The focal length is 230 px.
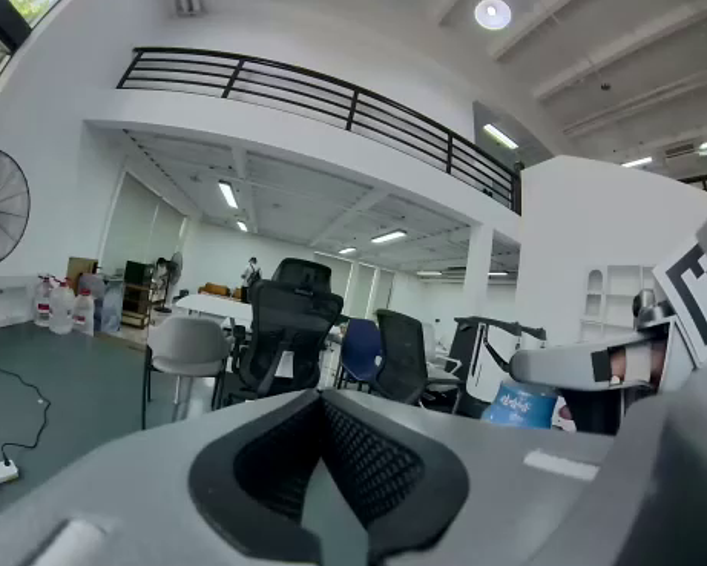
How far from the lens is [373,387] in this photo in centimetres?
160.8

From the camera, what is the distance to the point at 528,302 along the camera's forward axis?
10.660ft

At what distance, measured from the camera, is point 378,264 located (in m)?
6.904

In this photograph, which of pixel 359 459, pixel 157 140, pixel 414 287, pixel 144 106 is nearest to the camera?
pixel 359 459

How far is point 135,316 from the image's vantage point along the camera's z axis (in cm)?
287.3

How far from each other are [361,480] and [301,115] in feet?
9.556

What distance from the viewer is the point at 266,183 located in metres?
3.653

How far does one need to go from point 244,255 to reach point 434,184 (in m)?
4.946

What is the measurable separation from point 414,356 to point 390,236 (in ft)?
11.809

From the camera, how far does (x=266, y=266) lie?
5.983 metres

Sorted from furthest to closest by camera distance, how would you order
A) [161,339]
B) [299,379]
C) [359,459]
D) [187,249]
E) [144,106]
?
[187,249], [144,106], [299,379], [161,339], [359,459]

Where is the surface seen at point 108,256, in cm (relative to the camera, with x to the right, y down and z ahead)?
(-399.0, -41.6, 254.0)

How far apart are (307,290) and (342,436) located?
1.153m

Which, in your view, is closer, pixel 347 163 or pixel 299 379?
pixel 299 379

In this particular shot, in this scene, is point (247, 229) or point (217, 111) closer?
point (217, 111)

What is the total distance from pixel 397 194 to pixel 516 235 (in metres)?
2.271

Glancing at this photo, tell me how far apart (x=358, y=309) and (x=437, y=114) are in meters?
5.264

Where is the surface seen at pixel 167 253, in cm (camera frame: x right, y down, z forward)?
(-479.9, -75.6, 485.3)

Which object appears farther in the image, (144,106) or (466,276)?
(466,276)

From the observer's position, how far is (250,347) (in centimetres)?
125.5

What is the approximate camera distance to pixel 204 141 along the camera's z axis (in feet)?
8.041

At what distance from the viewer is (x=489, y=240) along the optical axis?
327.0cm

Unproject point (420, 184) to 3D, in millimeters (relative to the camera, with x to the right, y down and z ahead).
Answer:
(866, -1218, 2768)
